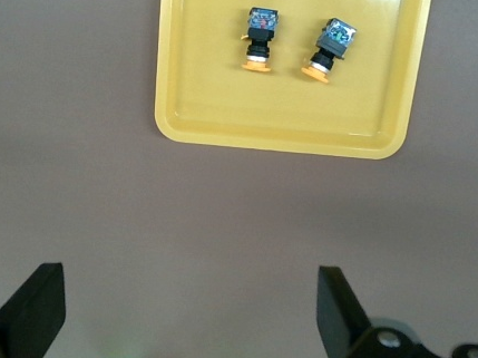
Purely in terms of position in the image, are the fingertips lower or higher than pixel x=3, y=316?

The fingertips are higher in the image.

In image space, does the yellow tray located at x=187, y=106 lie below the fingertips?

No.

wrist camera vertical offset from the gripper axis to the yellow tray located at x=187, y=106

2.6 cm up in the tool frame.

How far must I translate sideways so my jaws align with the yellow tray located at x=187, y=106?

My estimate is 3.4 cm left.

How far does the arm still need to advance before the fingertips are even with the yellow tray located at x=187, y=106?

About 43.8 cm.

